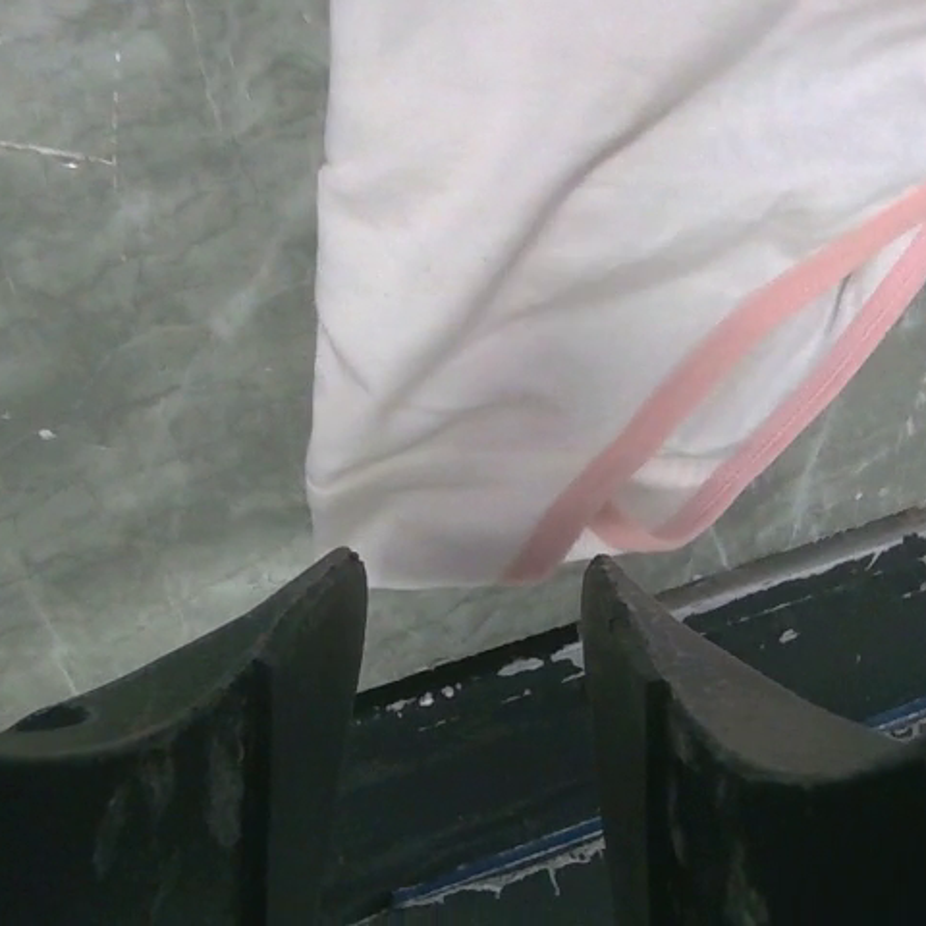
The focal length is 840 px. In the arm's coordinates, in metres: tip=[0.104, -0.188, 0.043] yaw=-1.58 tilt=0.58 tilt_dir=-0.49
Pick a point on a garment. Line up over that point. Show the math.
Garment: at (653, 184)
Spot straight below the gripper: (429, 488)
Error right in the picture ≈ 0.046 m
Error up in the picture ≈ 0.062 m
Picture right, in the arm's axes = (cos(yaw), sin(yaw)) = (cos(-1.58), sin(-1.58)) = (-0.009, -1.000)
Picture up, in the arm's axes = (-sin(yaw), cos(yaw)) = (1.000, -0.009)
Move = error right × picture right + error up × picture up = 0.046 × (-0.009, -1.000) + 0.062 × (1.000, -0.009) = (0.062, -0.047) m
Target = tip + move = (0.104, -0.188) + (0.062, -0.047) = (0.166, -0.235) m
Distance to move = √(0.062² + (-0.047)²) = 0.078 m
Lined up to begin with (within 0.02 m)? 0.078 ≥ 0.02, so no
